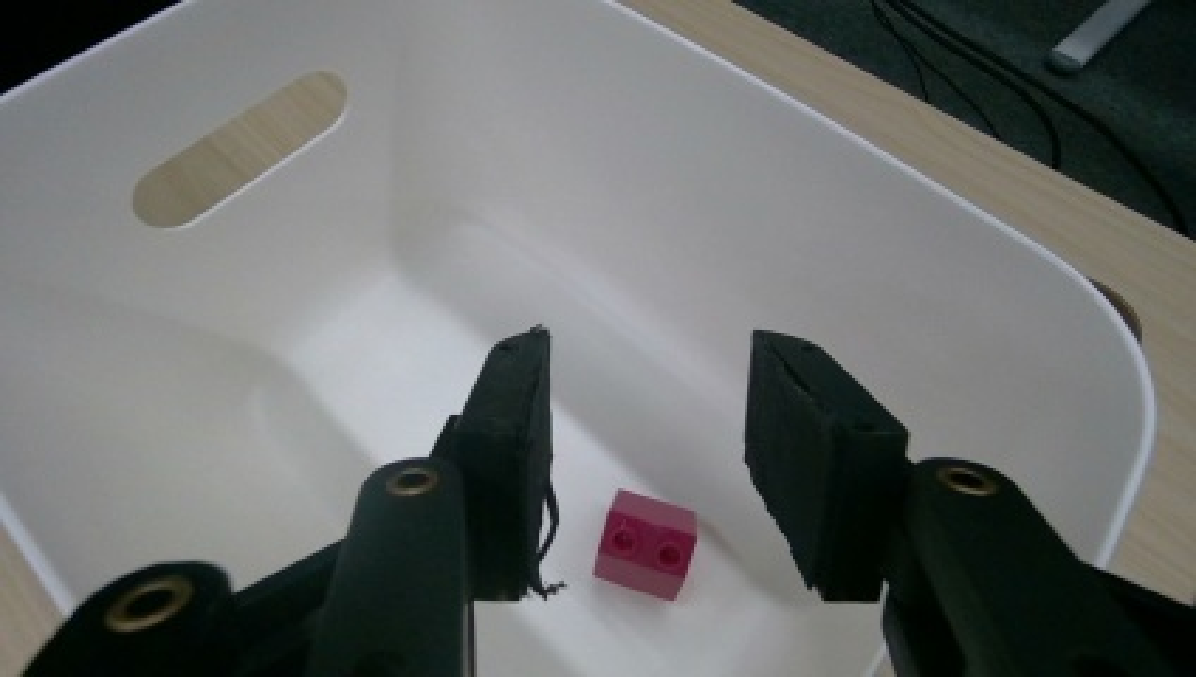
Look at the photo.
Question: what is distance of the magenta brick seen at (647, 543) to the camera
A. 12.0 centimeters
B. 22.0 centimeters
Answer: B

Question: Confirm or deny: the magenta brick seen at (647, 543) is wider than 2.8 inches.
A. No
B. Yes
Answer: A

